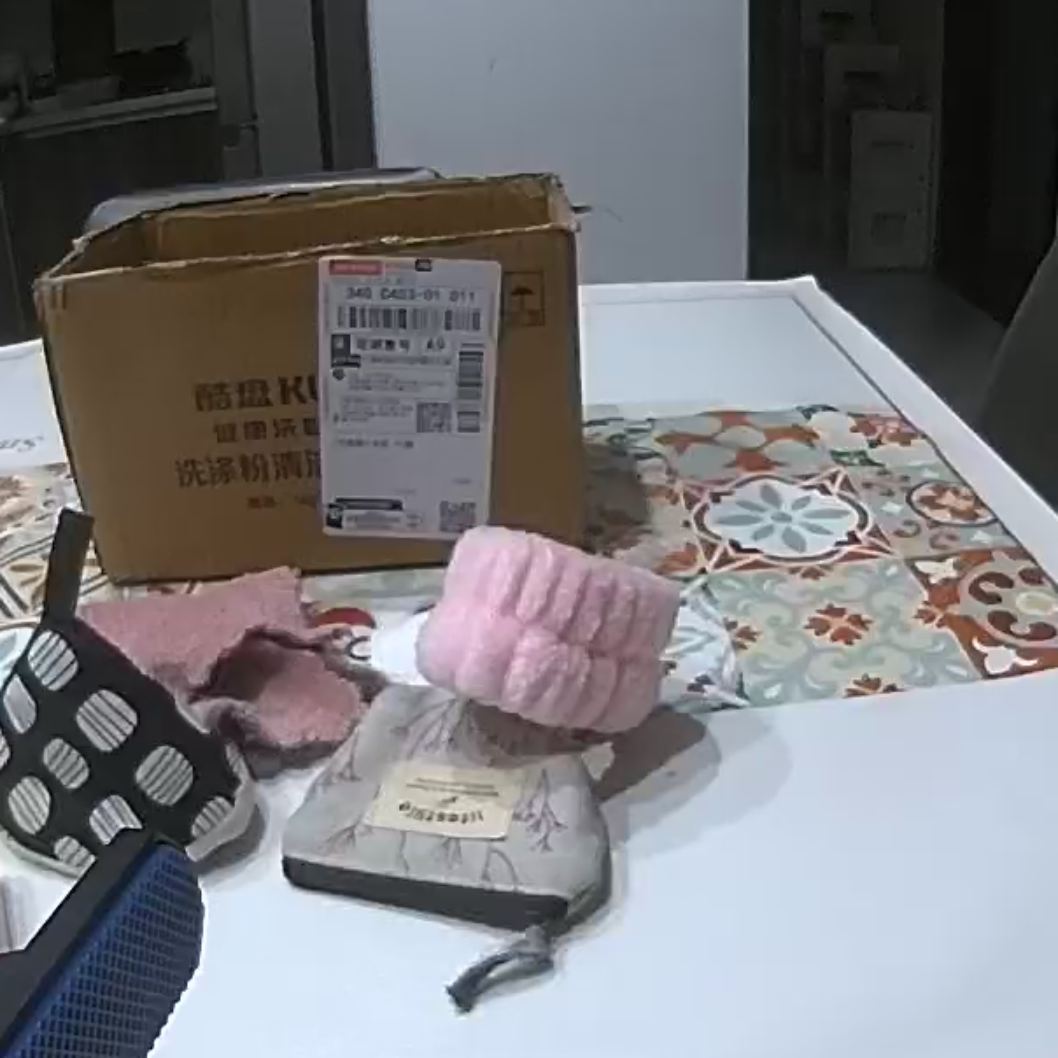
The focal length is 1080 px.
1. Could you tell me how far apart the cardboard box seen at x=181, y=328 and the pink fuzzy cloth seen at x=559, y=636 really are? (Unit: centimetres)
roughly 22.1 cm
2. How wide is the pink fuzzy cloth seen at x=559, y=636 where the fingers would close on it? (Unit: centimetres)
roughly 5.0 cm
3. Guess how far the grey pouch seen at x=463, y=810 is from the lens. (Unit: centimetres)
roughly 31.3 cm
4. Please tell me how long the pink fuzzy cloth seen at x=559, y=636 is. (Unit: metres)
roughly 0.072 m
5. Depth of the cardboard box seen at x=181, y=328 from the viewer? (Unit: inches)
roughly 16.1 in
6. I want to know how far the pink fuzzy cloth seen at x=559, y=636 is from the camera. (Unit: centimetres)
roughly 31.1 cm
